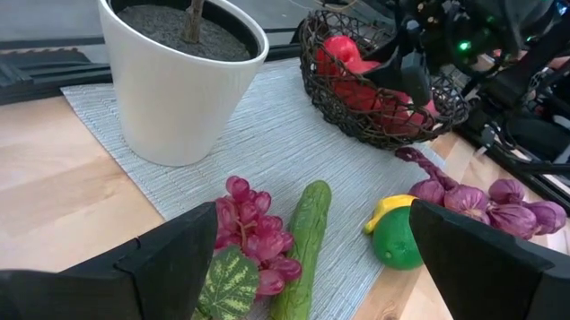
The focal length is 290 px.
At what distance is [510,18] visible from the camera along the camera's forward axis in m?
0.26

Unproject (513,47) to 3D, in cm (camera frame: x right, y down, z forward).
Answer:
(23.7, -11.6, 29.7)

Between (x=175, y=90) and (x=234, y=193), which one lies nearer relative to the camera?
(x=175, y=90)

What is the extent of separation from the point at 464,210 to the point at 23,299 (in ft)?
1.31

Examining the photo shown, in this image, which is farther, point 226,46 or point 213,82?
point 226,46

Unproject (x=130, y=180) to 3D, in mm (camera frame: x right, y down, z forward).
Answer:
(-145, 19, 272)

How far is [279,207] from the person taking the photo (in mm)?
322

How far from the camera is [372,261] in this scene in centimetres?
32.4

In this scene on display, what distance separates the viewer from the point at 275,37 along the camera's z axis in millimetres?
2866

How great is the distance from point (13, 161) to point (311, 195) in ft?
0.86

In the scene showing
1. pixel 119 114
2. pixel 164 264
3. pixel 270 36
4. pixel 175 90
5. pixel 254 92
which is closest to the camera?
pixel 164 264

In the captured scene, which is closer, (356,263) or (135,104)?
(135,104)

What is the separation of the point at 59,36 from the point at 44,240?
72.15 inches

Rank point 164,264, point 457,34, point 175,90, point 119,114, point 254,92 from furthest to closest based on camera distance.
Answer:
point 254,92 → point 457,34 → point 119,114 → point 175,90 → point 164,264

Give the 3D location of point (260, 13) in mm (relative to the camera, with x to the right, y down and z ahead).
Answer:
(-257, -1555, 3097)

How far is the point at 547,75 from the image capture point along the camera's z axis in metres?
0.54

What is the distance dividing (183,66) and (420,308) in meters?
0.33

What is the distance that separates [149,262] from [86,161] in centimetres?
25.5

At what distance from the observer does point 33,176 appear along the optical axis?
0.24 metres

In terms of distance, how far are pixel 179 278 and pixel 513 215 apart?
43.9cm

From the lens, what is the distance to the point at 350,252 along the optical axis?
32.0cm

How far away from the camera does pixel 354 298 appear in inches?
11.19

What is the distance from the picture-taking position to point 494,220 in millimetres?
375
